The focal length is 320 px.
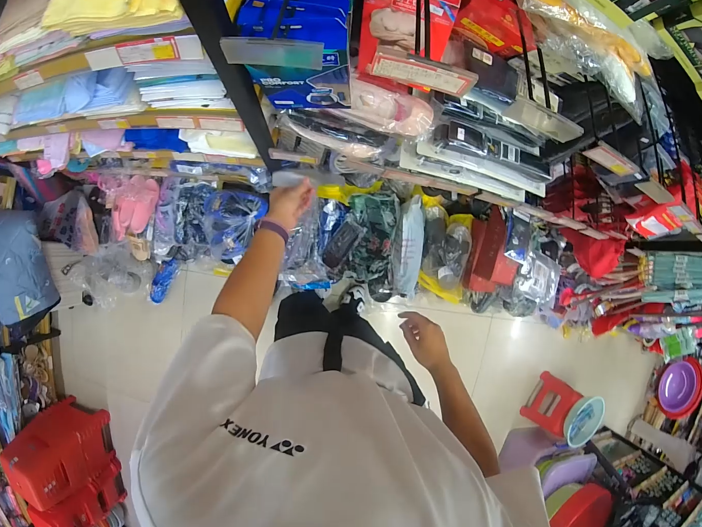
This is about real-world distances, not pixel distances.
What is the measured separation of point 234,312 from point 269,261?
4.36 inches

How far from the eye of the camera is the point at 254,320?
443 mm

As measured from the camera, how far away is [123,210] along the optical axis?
1108mm

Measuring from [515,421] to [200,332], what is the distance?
2.034 metres

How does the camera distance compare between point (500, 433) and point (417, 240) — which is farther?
point (500, 433)

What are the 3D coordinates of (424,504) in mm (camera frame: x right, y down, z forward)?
(63, 187, 189)

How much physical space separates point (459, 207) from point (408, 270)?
1.124ft

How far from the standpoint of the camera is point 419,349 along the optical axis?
0.565 m

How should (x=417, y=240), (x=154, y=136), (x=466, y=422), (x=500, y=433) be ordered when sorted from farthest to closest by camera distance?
(x=500, y=433), (x=417, y=240), (x=154, y=136), (x=466, y=422)

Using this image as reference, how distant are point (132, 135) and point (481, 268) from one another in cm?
116.2

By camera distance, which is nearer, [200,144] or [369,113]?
[369,113]

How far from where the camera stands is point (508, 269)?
1.003 metres

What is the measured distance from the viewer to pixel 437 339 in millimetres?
557

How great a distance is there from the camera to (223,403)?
0.265 meters

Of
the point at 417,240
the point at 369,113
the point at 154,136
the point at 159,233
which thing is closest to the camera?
the point at 369,113

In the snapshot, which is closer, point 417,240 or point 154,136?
point 154,136

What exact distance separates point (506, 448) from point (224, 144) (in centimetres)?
217.4

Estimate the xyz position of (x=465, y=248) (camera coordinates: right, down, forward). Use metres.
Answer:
(0.411, -0.054, 1.083)

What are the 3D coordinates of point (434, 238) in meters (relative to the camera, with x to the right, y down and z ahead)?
(0.301, -0.089, 1.109)

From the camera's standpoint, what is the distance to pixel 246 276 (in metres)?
0.460

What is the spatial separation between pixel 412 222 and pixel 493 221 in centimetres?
29.6

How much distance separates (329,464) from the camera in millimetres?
211

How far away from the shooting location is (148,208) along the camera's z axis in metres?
1.097
